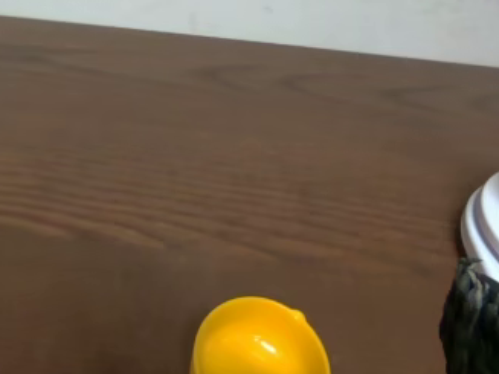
Lateral offset, tool tip to the yellow plastic measuring spoon at (x=258, y=354)? right 2.2 cm
If I want the jaws centered on the yellow plastic measuring spoon at (x=258, y=354) vertically in the wrist view, how far up or down do I go? down 14.0 cm
What is the forward (approach-axis) distance from the jaw tips to the yellow plastic measuring spoon at (x=258, y=354)? 10.1 cm
